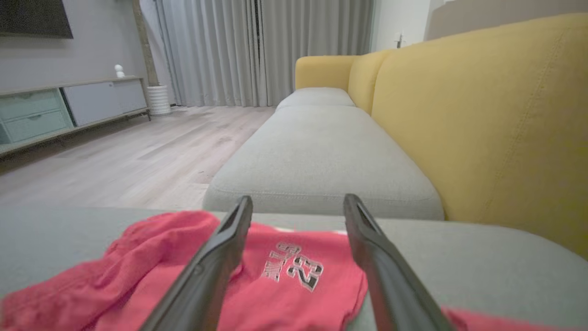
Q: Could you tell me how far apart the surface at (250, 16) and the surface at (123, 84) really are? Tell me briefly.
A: 6 ft
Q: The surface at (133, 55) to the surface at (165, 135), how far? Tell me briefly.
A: 5 ft or so.
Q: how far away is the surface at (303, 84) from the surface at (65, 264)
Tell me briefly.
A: My estimate is 9 ft.
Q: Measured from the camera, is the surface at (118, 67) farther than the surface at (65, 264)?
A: Yes
